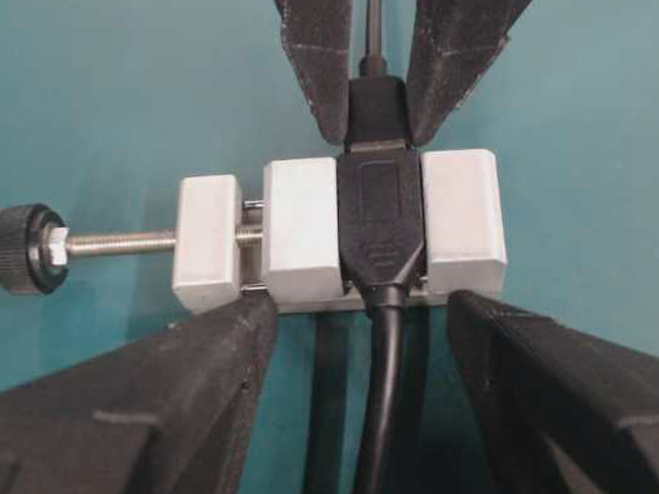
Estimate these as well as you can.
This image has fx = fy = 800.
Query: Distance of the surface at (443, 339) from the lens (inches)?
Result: 6.6 in
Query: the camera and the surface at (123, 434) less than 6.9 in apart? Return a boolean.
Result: true
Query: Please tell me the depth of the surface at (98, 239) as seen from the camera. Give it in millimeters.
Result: 165 mm
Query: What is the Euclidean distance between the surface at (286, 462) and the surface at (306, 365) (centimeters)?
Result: 2.0 cm
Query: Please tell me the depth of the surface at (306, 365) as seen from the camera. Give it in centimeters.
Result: 16.7 cm
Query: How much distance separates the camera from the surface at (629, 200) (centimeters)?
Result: 17.7 cm
